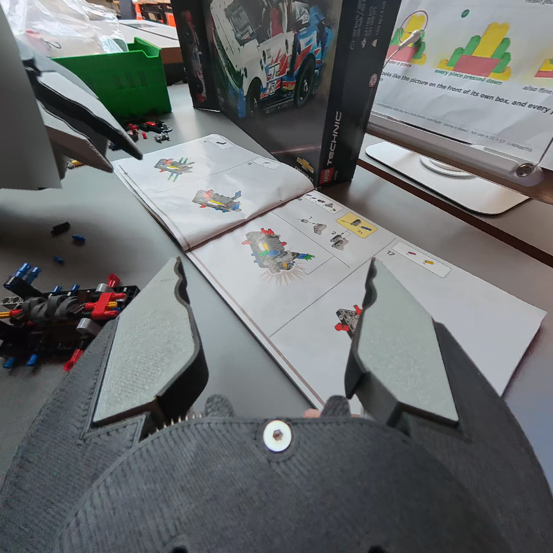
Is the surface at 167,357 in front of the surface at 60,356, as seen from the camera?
yes
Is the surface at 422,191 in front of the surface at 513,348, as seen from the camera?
no
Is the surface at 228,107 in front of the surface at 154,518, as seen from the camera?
no
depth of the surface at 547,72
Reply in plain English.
Depth: 0.207m.
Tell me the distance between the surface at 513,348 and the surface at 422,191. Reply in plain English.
About 0.229m, straight-line.
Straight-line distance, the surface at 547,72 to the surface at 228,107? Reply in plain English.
I'd say 0.468m.
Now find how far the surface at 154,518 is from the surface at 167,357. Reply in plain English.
Approximately 0.038m.
